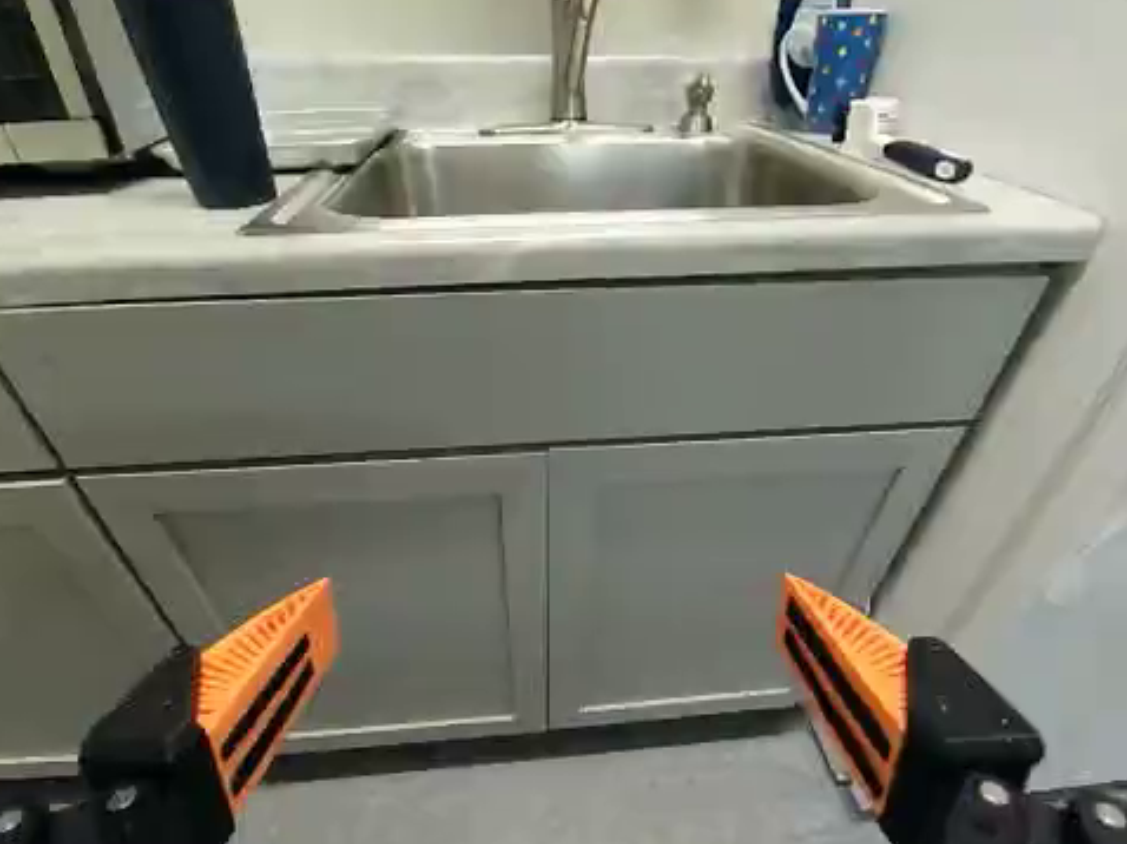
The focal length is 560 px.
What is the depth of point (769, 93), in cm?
90.6
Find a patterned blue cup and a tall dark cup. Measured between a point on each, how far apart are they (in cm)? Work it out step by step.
Patterned blue cup: at (842, 62), depth: about 75.7 cm
Tall dark cup: at (199, 88), depth: about 45.8 cm
Offset in the image plane: about 72.8 cm
Depth offset = 75.7 - 45.8 = 29.9 cm
Total distance = sqrt(offset in the image plane^2 + depth offset^2) = sqrt(72.8^2 + 29.9^2) = 78.7 cm
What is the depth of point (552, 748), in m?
0.953
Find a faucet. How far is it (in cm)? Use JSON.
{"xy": [585, 10], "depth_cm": 70.6}
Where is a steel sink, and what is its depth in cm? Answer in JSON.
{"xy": [581, 173], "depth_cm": 83.4}
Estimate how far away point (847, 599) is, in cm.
79.2
